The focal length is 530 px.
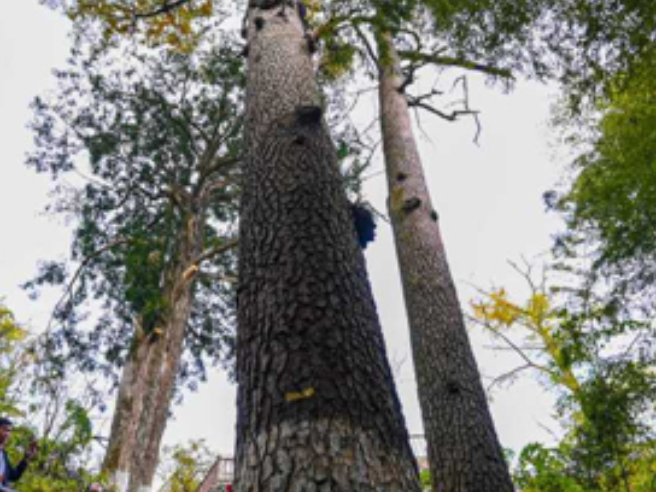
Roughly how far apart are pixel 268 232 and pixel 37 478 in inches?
240

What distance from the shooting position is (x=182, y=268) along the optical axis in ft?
29.8

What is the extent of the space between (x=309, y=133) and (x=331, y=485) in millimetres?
1726

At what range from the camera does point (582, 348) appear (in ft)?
21.1

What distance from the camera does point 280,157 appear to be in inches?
101

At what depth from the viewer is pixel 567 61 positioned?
192 inches

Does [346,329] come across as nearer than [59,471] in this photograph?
Yes

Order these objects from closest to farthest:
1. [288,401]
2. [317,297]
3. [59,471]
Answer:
[288,401]
[317,297]
[59,471]

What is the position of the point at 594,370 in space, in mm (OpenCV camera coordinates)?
(2877, 1346, 6443)

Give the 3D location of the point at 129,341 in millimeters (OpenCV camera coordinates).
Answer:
(-4038, 1841, 10088)

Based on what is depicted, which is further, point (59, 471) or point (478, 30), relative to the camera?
point (59, 471)

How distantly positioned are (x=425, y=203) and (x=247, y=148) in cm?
270

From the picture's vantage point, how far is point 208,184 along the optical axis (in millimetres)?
10766

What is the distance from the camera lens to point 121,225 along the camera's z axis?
989 cm

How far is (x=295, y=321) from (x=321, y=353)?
0.16 meters

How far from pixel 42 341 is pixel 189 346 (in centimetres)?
344

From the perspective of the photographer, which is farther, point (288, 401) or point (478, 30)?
point (478, 30)

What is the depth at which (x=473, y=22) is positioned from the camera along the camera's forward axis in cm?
553

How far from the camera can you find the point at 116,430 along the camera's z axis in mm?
7839

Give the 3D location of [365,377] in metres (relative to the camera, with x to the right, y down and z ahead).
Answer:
(0.09, 0.41, 1.74)

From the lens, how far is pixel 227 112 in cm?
1077

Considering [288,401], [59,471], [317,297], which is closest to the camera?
[288,401]

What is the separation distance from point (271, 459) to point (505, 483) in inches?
95.8
